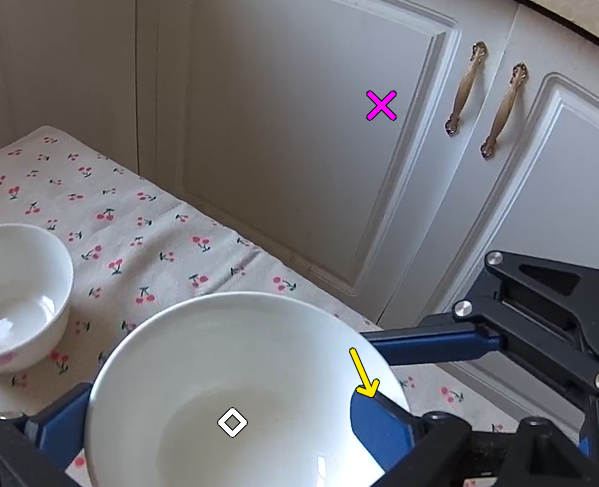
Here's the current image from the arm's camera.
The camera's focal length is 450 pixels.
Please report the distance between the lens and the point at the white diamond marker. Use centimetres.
15.6 cm

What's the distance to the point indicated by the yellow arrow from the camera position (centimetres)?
13.5 cm

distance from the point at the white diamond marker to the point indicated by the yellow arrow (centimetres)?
5.5 cm

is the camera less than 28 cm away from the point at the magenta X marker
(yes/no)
no

